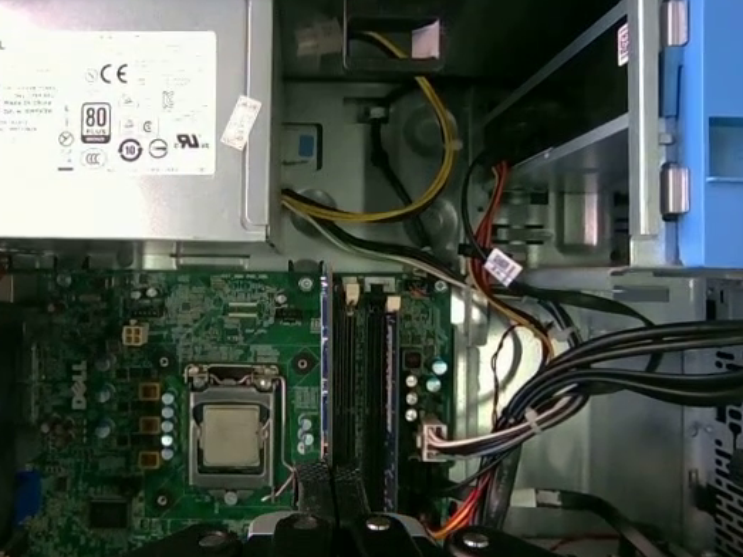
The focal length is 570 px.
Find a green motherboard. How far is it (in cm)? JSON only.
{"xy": [176, 407], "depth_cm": 30.2}
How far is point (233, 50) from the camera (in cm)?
16.5
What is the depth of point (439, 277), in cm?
29.6
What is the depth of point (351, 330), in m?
0.299
